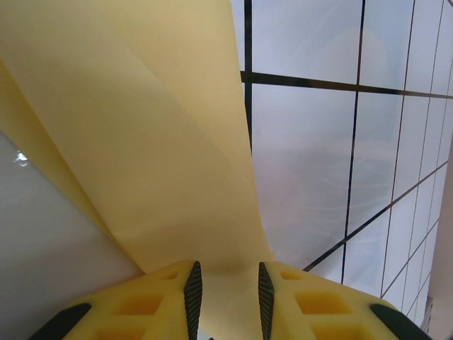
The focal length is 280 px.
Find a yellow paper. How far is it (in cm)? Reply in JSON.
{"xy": [172, 194], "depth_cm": 8.5}
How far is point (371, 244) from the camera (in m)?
0.233
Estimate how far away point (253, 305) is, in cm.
12.1
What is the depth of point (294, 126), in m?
0.128
